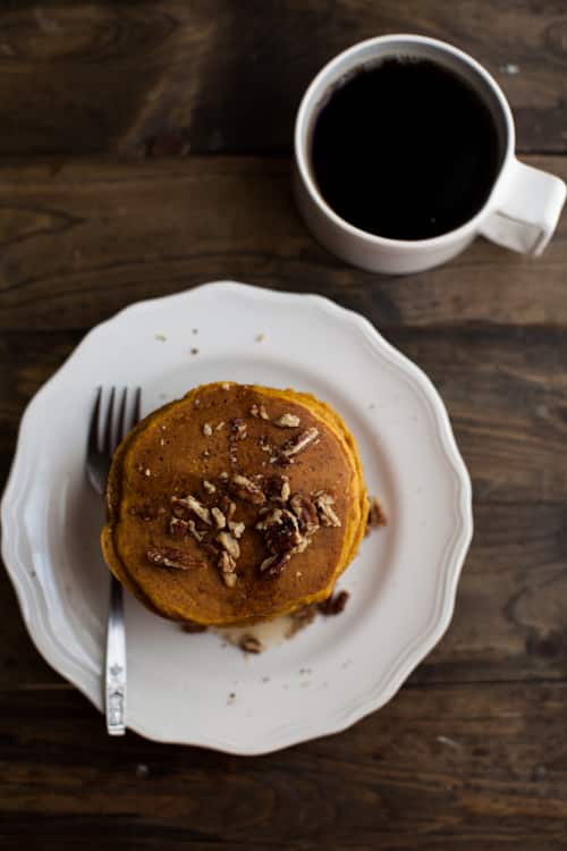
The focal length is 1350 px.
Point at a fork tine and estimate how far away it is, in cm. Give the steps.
Position in the image: (94, 424)
Edges: (91, 454), (99, 387)
Size in pixels = sqrt((99 - 91)^2 + (454 - 387)^2) = 67 px
Physical size ≈ 3.2 cm
Depth = focal length * physical size / size in pixels = 1350 * 3.2 / 67 = 64.5 cm
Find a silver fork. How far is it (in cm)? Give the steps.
Position in the image: (100, 475)
Edges: (113, 387), (117, 734)
Size in pixels = sqrt((117 - 113)^2 + (734 - 387)^2) = 347 px
Physical size ≈ 16.4 cm
Depth = focal length * physical size / size in pixels = 1350 * 16.4 / 347 = 63.8 cm
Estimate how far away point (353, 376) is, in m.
0.657
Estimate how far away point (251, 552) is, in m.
0.591
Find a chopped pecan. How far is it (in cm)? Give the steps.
Position in the image: (174, 558)
Edges: (145, 554), (205, 565)
Size in pixels = sqrt((205 - 145)^2 + (565 - 554)^2) = 61 px
Physical size ≈ 2.7 cm
Depth = focal length * physical size / size in pixels = 1350 * 2.7 / 61 = 59.8 cm
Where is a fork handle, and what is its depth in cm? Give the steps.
Position in the image: (116, 663)
Edges: (115, 576), (116, 734)
Size in pixels = sqrt((116 - 115)^2 + (734 - 576)^2) = 158 px
Physical size ≈ 7.4 cm
Depth = focal length * physical size / size in pixels = 1350 * 7.4 / 158 = 63.2 cm
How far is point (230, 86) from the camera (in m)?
0.697
